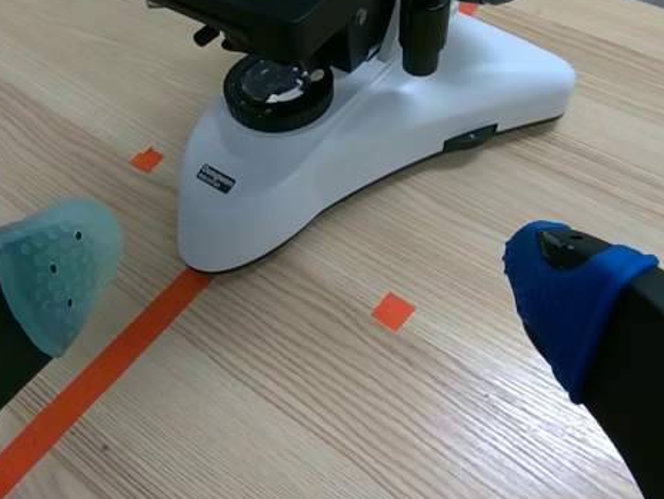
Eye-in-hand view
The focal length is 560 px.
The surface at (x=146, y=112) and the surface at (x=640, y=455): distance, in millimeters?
426mm
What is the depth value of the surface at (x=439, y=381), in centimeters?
30.7cm
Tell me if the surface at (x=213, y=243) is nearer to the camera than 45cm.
yep
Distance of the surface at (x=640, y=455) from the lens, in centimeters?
8.6cm
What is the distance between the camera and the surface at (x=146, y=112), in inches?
17.3in
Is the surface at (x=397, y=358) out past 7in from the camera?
yep
